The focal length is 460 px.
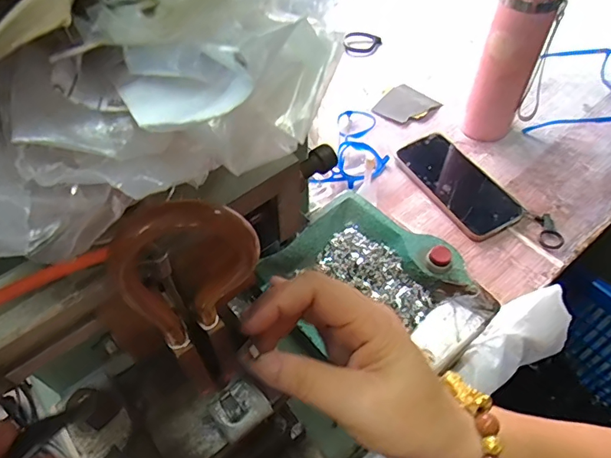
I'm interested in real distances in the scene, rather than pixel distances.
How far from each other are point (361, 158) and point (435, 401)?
16.33 inches

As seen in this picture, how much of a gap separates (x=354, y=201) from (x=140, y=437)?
315 millimetres

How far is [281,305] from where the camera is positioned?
23.4 centimetres

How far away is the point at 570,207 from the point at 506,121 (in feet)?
0.434

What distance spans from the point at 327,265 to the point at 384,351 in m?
0.223

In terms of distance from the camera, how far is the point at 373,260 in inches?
17.82

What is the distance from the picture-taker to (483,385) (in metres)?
0.443

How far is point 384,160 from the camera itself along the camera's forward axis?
2.029 ft

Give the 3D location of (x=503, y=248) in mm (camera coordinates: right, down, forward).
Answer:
(222, 22, 535)

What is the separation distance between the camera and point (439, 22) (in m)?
1.167

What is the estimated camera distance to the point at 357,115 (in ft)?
2.178

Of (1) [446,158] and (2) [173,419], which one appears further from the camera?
(1) [446,158]

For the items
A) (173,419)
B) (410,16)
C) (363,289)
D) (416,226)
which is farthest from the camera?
(410,16)

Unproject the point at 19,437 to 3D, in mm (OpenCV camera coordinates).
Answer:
(-88, 65, 139)

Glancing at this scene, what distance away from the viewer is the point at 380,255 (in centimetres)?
45.7

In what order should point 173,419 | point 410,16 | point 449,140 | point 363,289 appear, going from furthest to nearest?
point 410,16
point 449,140
point 363,289
point 173,419

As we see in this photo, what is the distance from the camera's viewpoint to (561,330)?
49.0cm

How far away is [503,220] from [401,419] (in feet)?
1.264

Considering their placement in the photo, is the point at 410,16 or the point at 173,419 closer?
the point at 173,419

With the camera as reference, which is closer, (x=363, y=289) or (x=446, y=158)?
(x=363, y=289)

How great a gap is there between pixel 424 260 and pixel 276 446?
22.1 centimetres

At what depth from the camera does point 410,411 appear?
0.232 meters

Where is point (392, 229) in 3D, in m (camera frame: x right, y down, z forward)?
(0.086, 0.000, 0.466)
